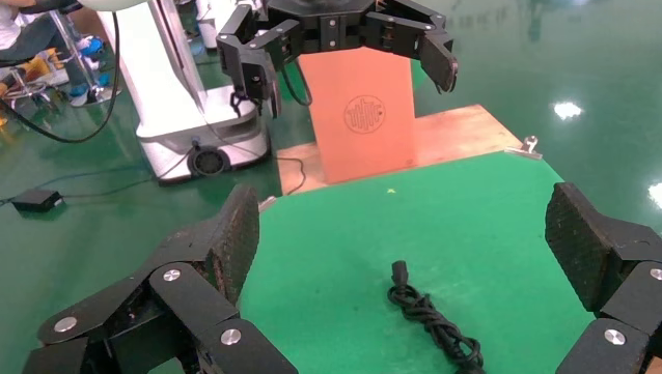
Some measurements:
Q1. Give me the depth of the point at (645, 128). (Unit: meters)
A1. 1.65 m

Q2. What depth would a depth sensor at the camera report for the point at (288, 161)? (Unit: meters)
A2. 2.23 m

Q3. Tell me the distance from the viewpoint to the point at (172, 24). (Unit: meters)
A3. 2.10 m

Q4. Estimate the real-world distance between the point at (526, 101) and the point at (172, 24). (Unit: meters)
A4. 1.63 m

Q5. Which one is deeper in the image, the point at (369, 284) or the point at (659, 76)?
A5. the point at (659, 76)

